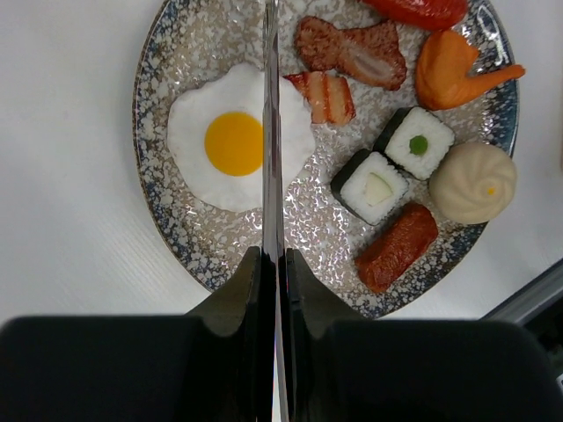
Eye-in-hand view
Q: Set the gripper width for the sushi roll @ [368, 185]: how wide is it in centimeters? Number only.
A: 4.5
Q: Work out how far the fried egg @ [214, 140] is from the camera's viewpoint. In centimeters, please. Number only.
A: 20.9
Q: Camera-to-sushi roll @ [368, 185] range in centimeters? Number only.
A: 23.0
